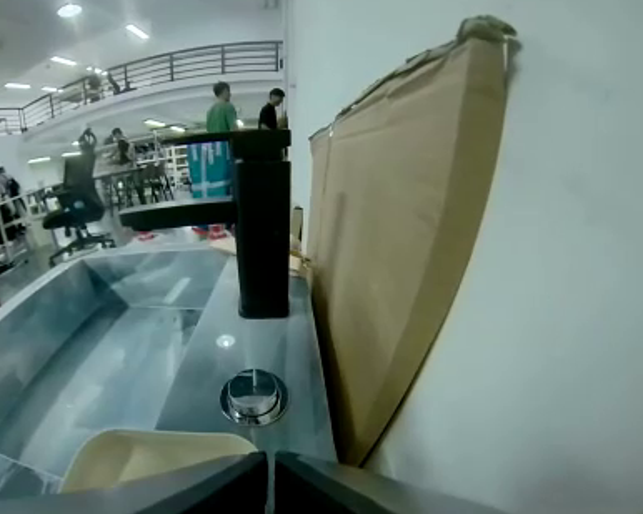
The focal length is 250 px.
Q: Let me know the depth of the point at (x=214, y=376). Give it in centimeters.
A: Around 16.7 cm
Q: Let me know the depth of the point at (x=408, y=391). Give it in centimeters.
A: Around 12.3 cm
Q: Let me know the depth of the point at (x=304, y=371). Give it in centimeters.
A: Around 18.6 cm
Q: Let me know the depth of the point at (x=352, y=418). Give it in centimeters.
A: Around 15.7 cm
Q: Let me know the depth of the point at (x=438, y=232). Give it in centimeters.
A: Around 9.4 cm
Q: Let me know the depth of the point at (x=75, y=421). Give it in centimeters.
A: Around 18.3 cm
